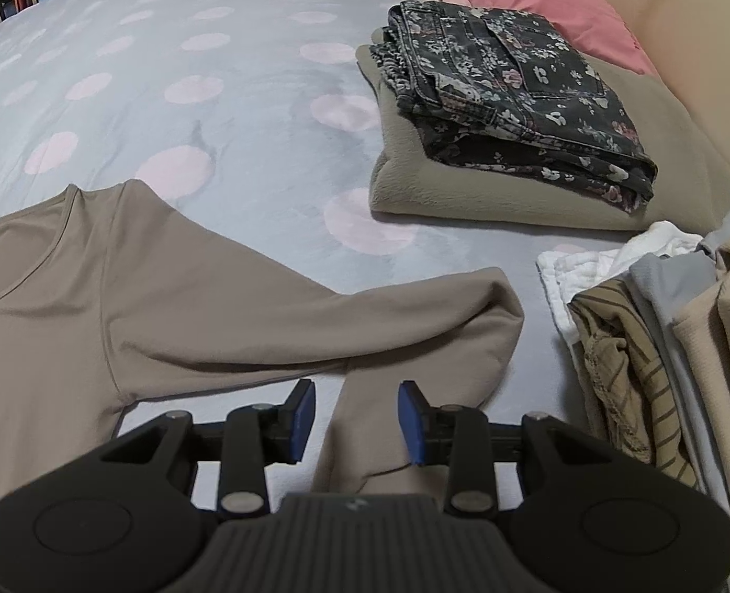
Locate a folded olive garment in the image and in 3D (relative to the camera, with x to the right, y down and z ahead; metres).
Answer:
(470,195), at (0.080, -0.076, 0.282)

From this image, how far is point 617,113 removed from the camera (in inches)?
11.53

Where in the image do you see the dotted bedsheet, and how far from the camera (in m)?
(167,101), 0.356 m

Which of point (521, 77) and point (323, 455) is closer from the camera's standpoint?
point (323, 455)

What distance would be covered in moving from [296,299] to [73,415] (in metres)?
0.17

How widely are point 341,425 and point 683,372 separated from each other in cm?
18.1

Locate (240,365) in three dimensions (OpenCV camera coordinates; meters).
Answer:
(-0.071, 0.039, 0.214)

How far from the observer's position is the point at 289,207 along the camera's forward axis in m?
0.29

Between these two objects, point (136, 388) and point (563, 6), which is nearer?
point (136, 388)

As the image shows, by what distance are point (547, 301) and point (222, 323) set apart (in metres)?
0.23

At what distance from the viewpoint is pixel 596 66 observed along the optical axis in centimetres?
35.4

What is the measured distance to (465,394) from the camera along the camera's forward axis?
0.19 metres

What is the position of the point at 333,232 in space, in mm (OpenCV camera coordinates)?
(-23, -47, 284)

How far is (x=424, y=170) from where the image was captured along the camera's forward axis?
27.6cm

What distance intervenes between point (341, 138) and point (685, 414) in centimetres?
34.1

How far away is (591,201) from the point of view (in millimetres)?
291

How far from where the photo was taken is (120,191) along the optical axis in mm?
271

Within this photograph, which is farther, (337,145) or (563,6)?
(563,6)

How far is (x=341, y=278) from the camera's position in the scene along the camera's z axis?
0.27 meters
